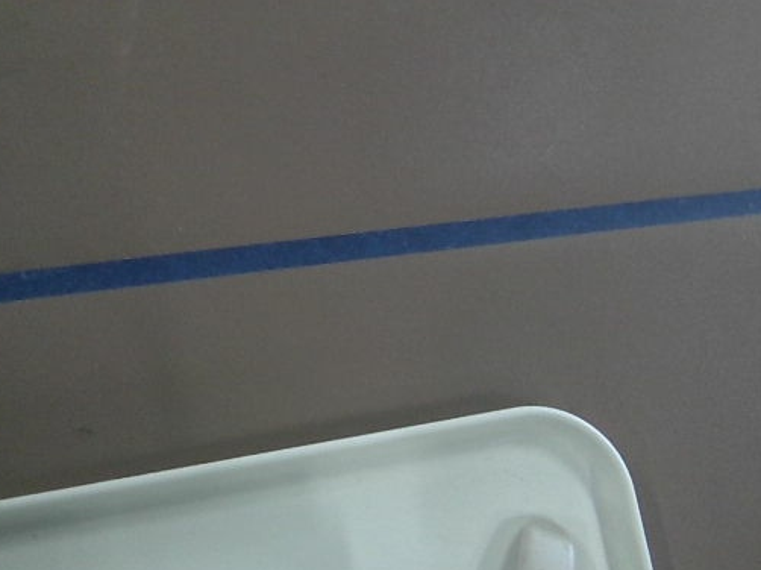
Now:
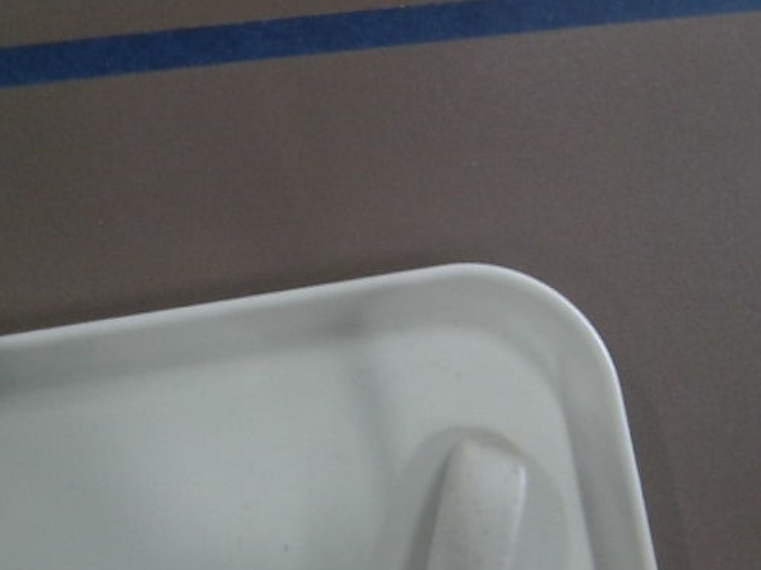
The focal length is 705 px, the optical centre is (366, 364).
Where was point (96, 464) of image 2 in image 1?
[274, 546]
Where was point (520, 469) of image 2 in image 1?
[569, 545]
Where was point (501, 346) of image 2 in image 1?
[550, 458]
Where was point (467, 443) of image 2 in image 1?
[533, 528]
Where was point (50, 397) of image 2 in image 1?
[242, 499]
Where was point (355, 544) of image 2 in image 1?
out of view
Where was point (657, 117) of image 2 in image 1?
[650, 294]
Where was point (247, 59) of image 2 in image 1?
[369, 258]
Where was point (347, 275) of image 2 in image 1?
[443, 408]
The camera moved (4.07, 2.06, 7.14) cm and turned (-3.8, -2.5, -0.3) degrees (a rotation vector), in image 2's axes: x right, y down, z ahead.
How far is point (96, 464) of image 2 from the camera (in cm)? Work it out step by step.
In image 1: (274, 546)
Lens distortion: small
With the camera's turn undone = (274, 546) rotated by (3.8, 2.5, 0.3) degrees = (305, 496)
Disparity in x = 305 − 96 = 209 px
Pixels from centre = 305 − 366 = -61 px
Depth = (focal length × move right − pixels from centre × move ahead) ÷ disparity = (705 × 4.07 − (-61) × 7.14) ÷ 209 = (2869.35 − (-435.54)) ÷ 209 = 3304.89 ÷ 209 = 15.8 cm
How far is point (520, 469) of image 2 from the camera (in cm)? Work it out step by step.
In image 1: (569, 545)
Lens distortion: small
With the camera's turn undone = (569, 545) rotated by (3.8, 2.5, 0.3) degrees = (599, 499)
Disparity in x = 599 − 520 = 79 px
Pixels from centre = 599 − 366 = 233 px
Depth = (focal length × move right − pixels from centre × move ahead) ÷ disparity = (705 × 4.07 − 233 × 7.14) ÷ 79 = (2869.35 − 1663.62) ÷ 79 = 1205.73 ÷ 79 = 15.3 cm
